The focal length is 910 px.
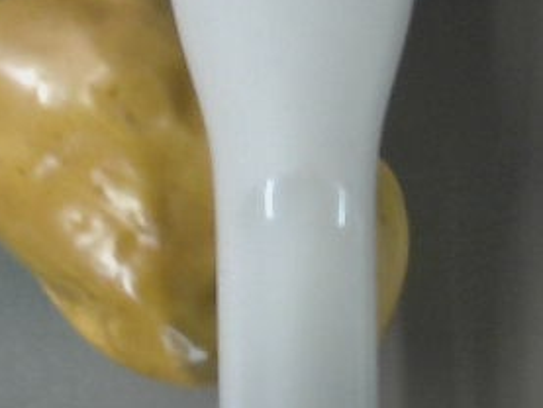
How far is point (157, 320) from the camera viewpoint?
0.15 metres

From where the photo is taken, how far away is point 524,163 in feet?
0.65

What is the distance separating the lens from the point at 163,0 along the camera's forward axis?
150 mm

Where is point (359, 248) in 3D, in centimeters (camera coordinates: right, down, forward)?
(1.2, 0.6, 12.4)

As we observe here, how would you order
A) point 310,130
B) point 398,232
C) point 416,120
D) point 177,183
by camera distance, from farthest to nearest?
point 416,120 > point 398,232 > point 177,183 > point 310,130

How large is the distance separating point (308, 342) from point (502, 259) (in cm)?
9.4

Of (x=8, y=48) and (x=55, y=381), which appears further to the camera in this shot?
(x=55, y=381)

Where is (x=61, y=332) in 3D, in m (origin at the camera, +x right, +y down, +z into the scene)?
(-0.048, 0.030, 0.207)

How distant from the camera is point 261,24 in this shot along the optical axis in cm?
12.1

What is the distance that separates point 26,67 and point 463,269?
0.348 ft

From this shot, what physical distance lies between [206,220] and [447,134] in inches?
2.71

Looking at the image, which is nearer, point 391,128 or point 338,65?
point 338,65

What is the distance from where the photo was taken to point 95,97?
0.474 feet

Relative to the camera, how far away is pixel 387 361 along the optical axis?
8.26 inches

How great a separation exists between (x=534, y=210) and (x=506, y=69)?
1.24 inches

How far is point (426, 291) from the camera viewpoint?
20.5cm

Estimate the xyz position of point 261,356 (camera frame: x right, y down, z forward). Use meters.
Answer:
(-0.001, 0.021, 0.123)

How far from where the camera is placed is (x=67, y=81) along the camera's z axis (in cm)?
14.6

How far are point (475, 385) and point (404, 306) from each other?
26 millimetres

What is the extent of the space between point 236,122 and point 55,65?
3.9 centimetres

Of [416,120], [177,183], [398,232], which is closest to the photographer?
[177,183]

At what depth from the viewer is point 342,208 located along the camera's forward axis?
0.12 metres

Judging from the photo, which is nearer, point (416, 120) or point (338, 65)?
point (338, 65)
